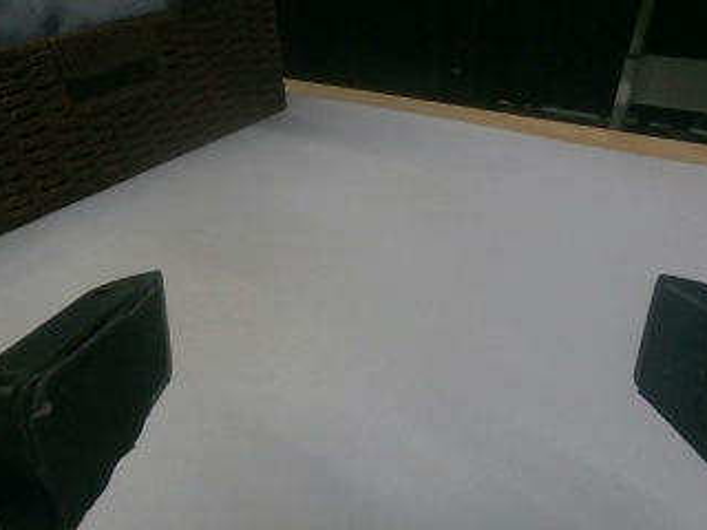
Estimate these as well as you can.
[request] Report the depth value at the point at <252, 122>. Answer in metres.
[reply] 0.509 metres
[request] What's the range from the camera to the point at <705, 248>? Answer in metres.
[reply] 0.288 metres
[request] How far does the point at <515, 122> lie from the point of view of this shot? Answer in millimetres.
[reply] 521 millimetres
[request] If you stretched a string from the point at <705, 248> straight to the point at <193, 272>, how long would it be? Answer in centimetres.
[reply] 31.6 centimetres
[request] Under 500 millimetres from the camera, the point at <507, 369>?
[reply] yes
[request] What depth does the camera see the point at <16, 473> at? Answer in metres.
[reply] 0.059 metres
